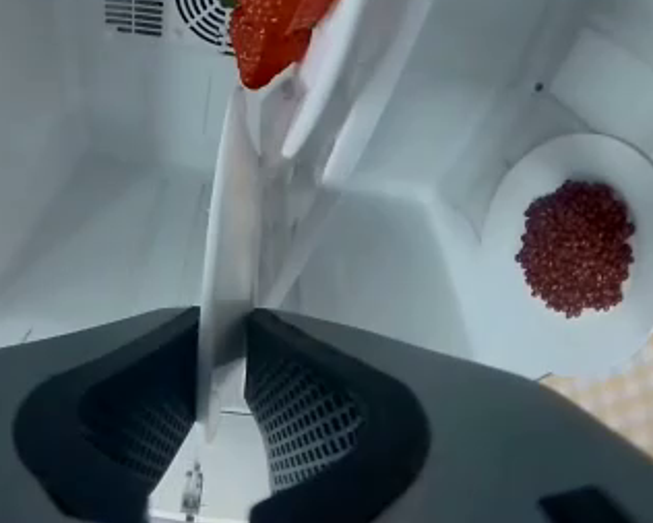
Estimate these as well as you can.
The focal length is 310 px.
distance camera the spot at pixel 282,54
0.081 m
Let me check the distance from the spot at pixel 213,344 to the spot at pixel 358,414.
0.053 m
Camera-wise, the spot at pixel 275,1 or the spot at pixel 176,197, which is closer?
The spot at pixel 275,1
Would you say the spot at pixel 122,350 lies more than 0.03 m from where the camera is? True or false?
True
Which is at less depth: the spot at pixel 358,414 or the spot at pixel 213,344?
The spot at pixel 358,414
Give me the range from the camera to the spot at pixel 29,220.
0.165 m
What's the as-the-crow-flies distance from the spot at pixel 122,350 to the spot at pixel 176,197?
0.218 m
